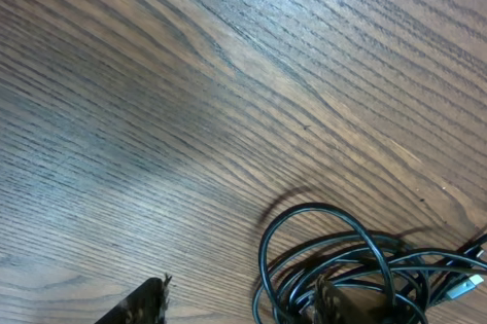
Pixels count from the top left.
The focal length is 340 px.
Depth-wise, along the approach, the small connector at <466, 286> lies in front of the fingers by 0.13 m.
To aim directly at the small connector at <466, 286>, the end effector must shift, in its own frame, down.
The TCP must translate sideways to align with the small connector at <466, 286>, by 0.18 m to the right.
